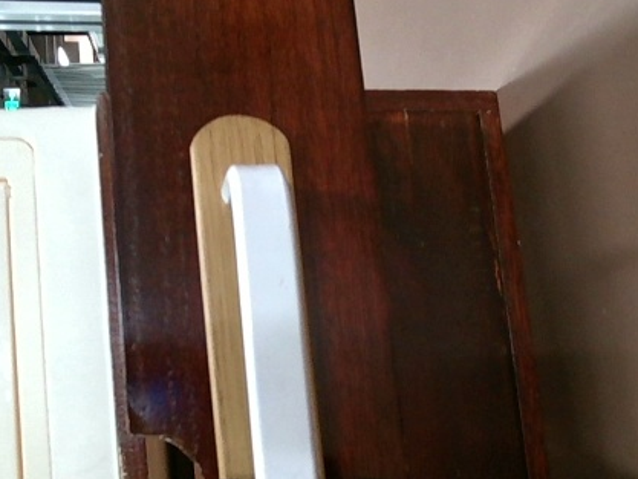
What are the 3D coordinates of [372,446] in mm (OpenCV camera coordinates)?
(15, 58, 163)

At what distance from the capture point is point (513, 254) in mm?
295

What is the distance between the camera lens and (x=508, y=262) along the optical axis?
0.295m

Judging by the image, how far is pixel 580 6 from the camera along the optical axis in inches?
9.42

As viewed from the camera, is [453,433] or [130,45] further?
[453,433]

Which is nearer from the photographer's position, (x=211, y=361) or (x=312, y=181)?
(x=211, y=361)

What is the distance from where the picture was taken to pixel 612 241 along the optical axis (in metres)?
0.224

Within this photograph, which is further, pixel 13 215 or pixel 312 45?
pixel 13 215

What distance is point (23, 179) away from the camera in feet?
0.895

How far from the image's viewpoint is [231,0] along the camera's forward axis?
18.3 centimetres

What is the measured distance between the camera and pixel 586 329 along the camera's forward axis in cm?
24.3

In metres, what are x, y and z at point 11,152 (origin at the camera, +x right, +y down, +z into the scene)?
(-0.139, -0.039, 0.274)

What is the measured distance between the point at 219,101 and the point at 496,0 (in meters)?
0.192

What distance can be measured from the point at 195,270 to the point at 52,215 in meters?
0.138

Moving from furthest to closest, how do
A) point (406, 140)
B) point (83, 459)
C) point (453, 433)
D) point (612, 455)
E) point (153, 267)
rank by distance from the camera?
point (406, 140)
point (453, 433)
point (83, 459)
point (612, 455)
point (153, 267)

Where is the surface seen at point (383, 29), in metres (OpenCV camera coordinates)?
(0.052, -0.166, 0.488)

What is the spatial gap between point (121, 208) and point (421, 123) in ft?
0.591

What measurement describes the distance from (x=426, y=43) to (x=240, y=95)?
25.7 cm

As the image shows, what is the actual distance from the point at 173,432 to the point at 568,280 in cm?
18.1

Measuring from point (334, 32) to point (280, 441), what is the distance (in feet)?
0.395

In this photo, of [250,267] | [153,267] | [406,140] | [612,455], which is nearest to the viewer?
[250,267]

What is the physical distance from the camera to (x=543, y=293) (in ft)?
0.899

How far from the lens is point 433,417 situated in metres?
0.279
